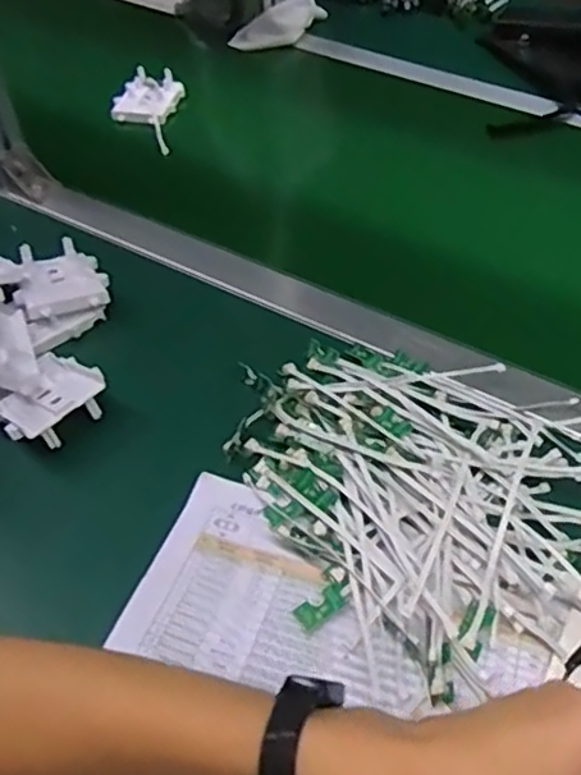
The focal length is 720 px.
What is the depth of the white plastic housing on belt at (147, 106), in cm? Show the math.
Edge pixels: (110, 108), (169, 151)
Actual size ≈ 8.6 cm
Size in the image = √((169 − 110)² + (151 − 108)²) = 73 px
Distance = focal length × actual size ÷ size in the image = 720 × 8.6 ÷ 73 = 84.8 cm
